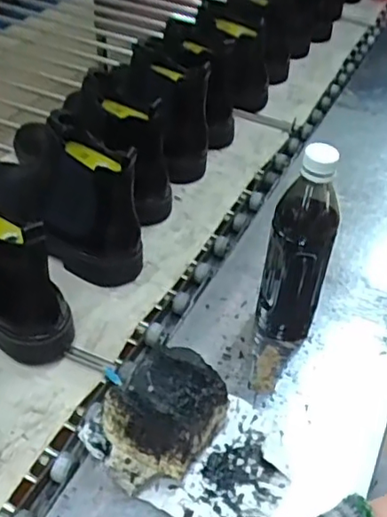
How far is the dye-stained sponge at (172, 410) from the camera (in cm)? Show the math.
Opposite edges: (161, 345), (161, 478)
True size ≈ 11.0 cm
Apparent size = 478 − 345 = 133 px
Focal length ≈ 590 px
Distance = focal length × true size ÷ apparent size = 590 × 11.0 ÷ 133 = 48.8 cm
